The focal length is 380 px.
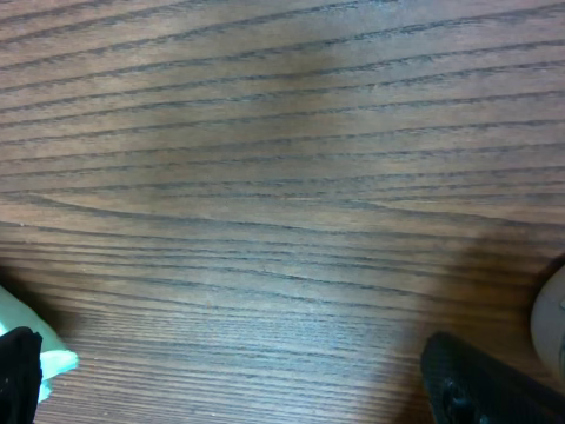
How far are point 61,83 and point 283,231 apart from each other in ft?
0.34

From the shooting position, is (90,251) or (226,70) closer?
(226,70)

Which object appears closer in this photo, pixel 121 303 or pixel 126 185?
pixel 126 185

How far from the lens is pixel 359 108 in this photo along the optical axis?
0.451 feet

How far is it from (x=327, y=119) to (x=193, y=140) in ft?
0.17

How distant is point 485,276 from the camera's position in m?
0.16

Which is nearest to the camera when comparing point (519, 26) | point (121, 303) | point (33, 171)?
point (519, 26)

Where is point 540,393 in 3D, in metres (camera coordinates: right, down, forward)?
(0.043, 0.031, 0.069)

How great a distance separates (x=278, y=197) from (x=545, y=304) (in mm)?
107

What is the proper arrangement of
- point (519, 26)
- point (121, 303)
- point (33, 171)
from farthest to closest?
point (121, 303) > point (33, 171) > point (519, 26)

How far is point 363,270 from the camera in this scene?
0.16m

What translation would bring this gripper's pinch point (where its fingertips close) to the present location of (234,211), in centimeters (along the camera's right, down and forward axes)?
(-0.9, -3.5, 5.8)

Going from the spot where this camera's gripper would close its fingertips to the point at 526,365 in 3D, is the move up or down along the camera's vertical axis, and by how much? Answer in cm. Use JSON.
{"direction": "down", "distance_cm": 3.1}

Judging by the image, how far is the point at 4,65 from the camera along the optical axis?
134 millimetres

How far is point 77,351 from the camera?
0.597ft

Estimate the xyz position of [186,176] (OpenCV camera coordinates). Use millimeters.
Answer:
(-38, -14, 148)

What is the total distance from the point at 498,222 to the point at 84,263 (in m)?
0.17

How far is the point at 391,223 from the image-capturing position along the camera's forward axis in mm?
152

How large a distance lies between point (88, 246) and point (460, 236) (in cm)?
15.3

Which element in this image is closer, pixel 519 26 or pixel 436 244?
pixel 519 26

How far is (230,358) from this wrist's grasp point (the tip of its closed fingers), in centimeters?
9.3

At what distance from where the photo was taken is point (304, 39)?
5.11 inches

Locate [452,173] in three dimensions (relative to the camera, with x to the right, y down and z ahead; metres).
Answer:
(0.061, -0.014, 0.145)

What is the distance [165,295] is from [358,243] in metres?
0.09

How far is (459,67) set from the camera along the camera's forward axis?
0.434ft

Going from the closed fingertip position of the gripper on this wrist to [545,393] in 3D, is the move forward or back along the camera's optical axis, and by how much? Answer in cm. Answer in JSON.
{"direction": "back", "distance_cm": 2.6}

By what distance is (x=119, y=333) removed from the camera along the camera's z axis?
0.18 meters
